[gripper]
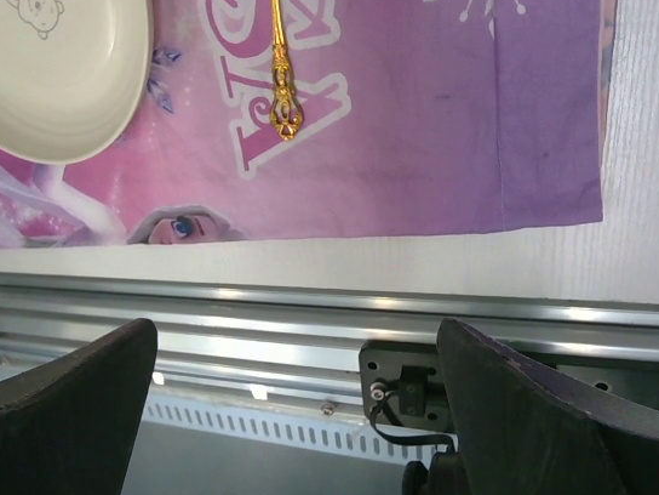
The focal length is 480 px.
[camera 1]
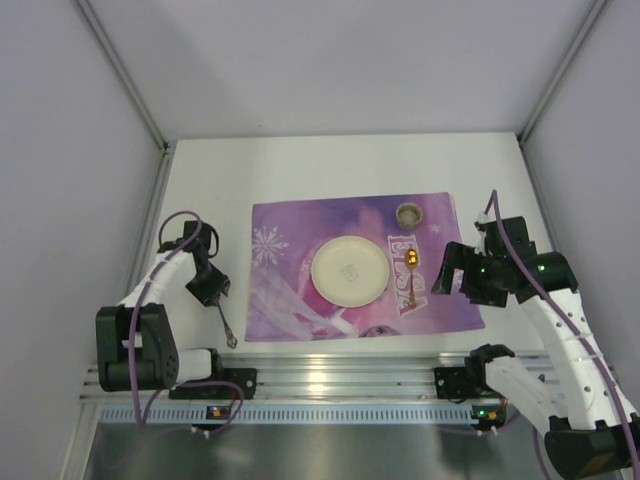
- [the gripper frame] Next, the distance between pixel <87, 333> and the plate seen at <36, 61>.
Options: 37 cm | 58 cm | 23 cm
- 23 cm
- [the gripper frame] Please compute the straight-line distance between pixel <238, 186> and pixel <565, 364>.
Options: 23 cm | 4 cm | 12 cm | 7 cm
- 23 cm
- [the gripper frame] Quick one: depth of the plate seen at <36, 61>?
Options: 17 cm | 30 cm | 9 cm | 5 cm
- 30 cm
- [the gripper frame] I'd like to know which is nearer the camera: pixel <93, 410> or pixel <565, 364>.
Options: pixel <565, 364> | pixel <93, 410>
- pixel <93, 410>
